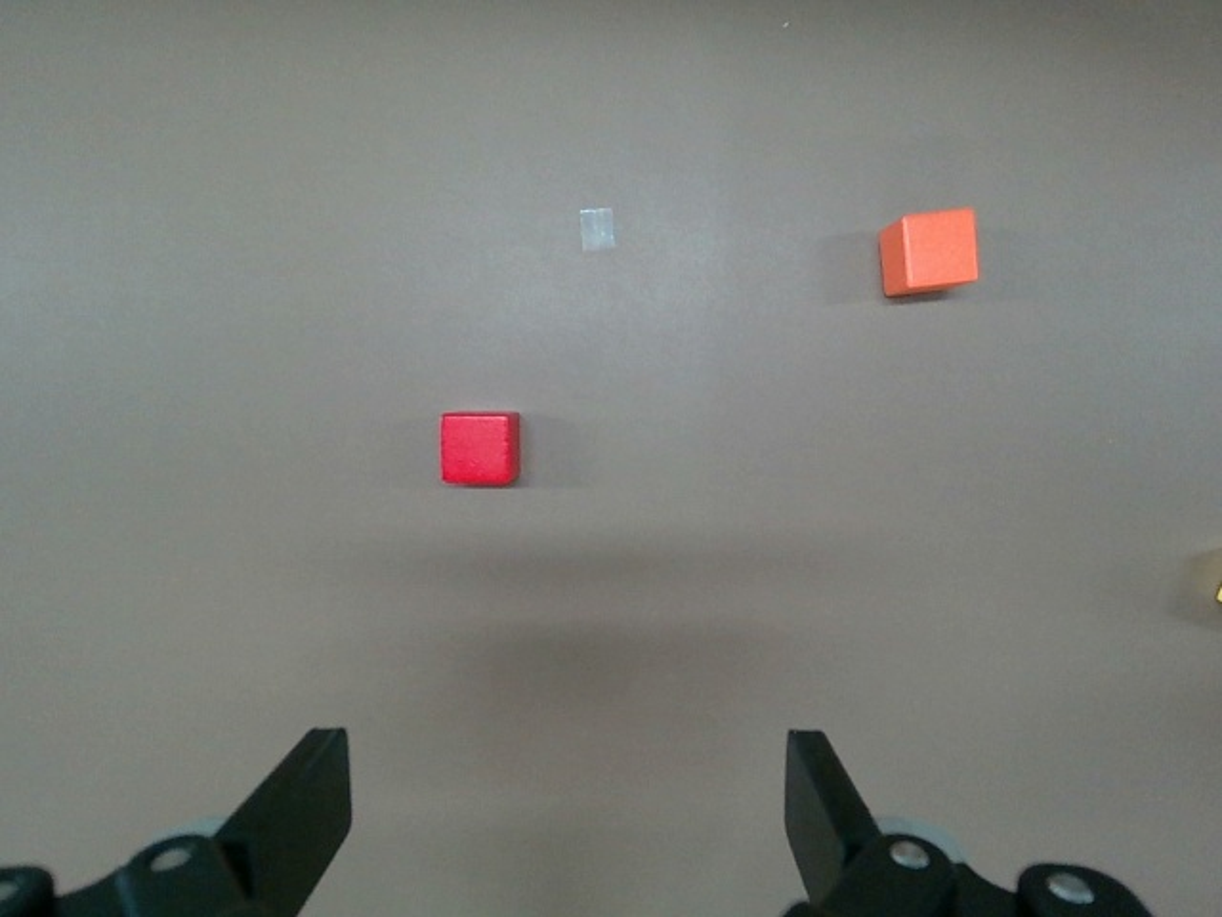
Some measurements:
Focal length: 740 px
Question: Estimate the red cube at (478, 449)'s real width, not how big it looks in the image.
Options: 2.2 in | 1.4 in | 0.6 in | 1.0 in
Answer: 2.2 in

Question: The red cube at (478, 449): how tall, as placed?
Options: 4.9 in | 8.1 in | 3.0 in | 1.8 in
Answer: 1.8 in

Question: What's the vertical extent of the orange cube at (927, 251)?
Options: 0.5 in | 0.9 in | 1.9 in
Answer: 1.9 in

